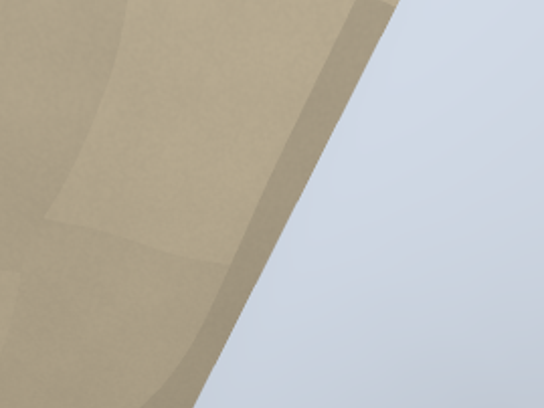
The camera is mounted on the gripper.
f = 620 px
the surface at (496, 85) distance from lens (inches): 4
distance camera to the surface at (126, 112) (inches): 4
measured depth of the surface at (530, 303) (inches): 4
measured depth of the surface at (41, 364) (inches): 4
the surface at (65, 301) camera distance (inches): 4
